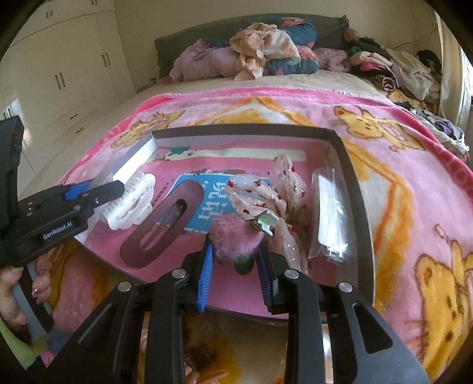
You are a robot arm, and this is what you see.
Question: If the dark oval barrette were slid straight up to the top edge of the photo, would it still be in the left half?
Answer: yes

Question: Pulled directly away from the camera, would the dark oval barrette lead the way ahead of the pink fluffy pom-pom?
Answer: yes

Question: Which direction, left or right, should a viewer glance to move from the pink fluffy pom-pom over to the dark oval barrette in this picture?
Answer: left

